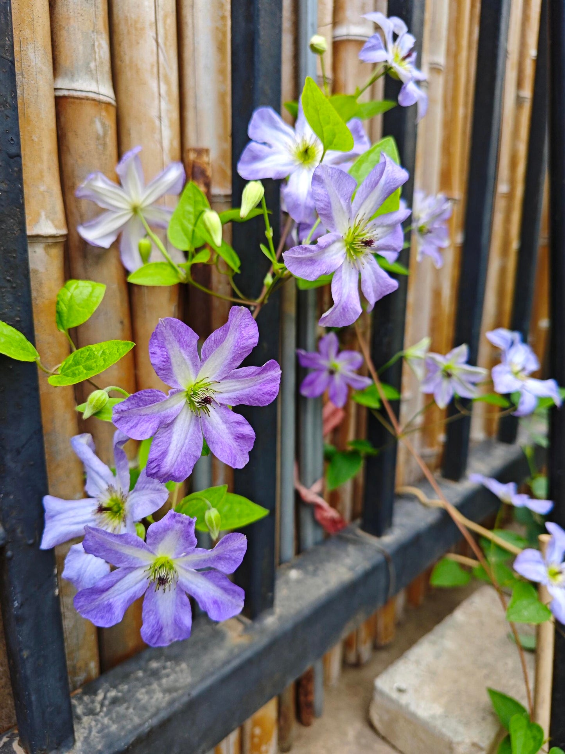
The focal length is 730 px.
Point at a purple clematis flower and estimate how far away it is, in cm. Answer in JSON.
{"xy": [199, 396], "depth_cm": 28.0}
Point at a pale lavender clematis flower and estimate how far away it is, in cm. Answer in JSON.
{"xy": [352, 239], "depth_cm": 30.9}
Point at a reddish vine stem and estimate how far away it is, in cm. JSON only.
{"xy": [445, 503], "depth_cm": 49.6}
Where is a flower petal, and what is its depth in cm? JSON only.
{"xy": [229, 344], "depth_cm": 27.5}
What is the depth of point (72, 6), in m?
0.319
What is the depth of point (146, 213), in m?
0.357
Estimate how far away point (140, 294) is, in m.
0.371
